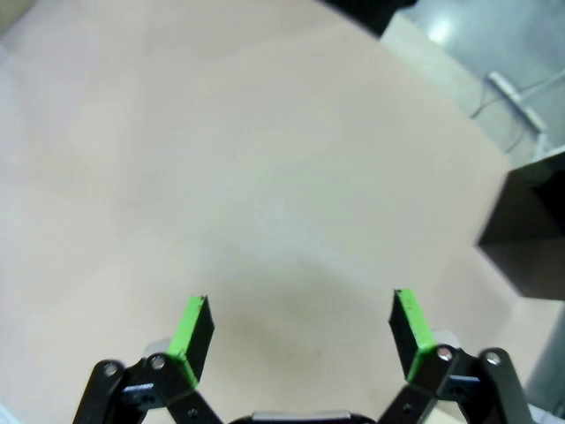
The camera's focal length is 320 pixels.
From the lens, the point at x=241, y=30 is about 30.0 cm away.
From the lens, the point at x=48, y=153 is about 26.5 cm away.
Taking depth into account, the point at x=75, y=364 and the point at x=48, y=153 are 21.5 cm apart.
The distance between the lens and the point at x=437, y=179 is 30.9 cm.
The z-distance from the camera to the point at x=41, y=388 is 23.9 cm.
